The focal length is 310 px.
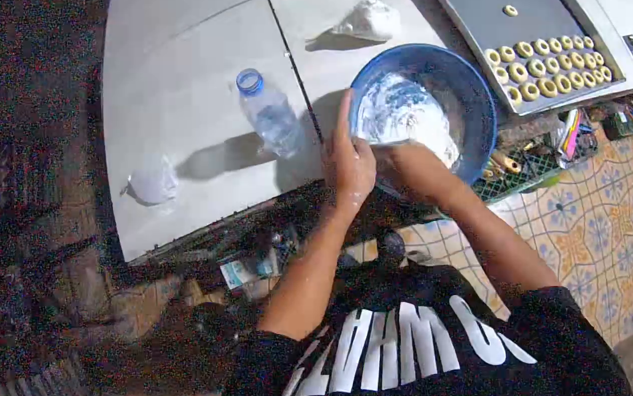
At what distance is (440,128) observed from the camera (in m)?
0.523

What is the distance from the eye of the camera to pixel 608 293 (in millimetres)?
1184

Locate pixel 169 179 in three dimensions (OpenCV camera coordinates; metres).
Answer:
(-0.295, -0.043, 0.570)

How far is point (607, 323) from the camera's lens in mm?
1178

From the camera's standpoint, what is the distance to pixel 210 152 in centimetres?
60.8

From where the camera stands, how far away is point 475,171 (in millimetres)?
524

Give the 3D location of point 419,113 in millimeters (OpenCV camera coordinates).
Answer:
(181, -156, 520)

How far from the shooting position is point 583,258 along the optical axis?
1.255m

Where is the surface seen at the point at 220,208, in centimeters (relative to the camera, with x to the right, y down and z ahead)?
(-18.7, 1.7, 58.3)

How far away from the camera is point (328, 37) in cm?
58.7

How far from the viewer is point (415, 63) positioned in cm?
50.0

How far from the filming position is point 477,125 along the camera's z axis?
512 millimetres
